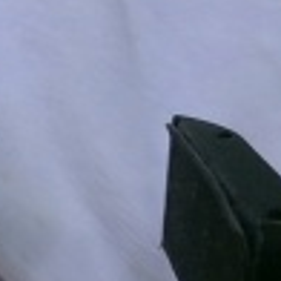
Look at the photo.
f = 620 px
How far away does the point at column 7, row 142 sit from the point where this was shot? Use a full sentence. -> Measured from the camera, the point at column 7, row 142 is 155 mm away.
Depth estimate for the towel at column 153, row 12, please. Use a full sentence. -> Along the camera's viewing axis, the towel at column 153, row 12 is 218 mm out.
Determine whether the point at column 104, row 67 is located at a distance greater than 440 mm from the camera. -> Nope.
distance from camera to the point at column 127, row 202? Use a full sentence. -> The camera depth at the point at column 127, row 202 is 164 mm.
